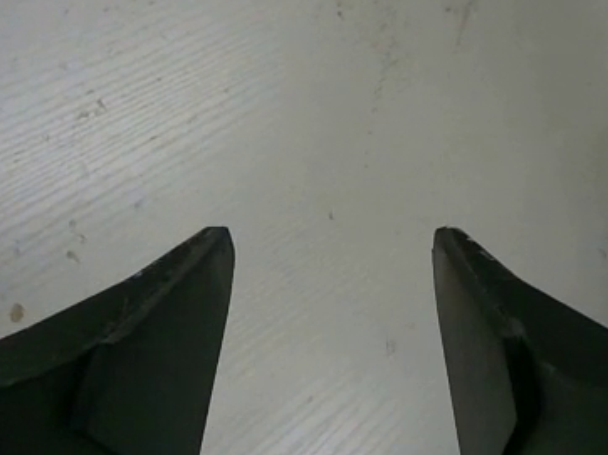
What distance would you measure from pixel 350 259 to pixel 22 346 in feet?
0.67

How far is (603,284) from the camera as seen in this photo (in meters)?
0.35

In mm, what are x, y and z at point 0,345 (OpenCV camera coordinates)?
(-39, 15, 88)

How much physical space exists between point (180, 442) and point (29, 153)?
15.2cm

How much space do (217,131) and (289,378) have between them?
0.10m

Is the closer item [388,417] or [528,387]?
[528,387]

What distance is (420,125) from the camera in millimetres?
313

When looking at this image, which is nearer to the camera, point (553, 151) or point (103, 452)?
point (103, 452)

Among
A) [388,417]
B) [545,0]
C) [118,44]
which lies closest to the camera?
[118,44]

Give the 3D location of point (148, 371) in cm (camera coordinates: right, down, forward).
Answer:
(-2.2, 2.1, 9.8)

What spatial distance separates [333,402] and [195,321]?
155mm

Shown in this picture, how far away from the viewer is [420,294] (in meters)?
0.29

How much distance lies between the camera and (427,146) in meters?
0.31

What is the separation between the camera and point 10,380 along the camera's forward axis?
0.226 feet

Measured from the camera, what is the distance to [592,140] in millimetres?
370

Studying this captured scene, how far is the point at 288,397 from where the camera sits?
25.9cm

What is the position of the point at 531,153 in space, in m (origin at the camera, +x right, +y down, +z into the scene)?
(0.123, -0.040, 0.344)

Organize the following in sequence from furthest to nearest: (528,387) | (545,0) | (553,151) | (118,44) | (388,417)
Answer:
(545,0) > (553,151) > (388,417) > (118,44) > (528,387)

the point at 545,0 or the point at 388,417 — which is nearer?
the point at 388,417

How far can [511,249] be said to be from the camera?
32.5 cm

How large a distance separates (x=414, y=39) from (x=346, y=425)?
18.6 cm

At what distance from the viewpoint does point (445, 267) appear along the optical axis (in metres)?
0.13

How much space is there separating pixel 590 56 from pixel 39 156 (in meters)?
0.32
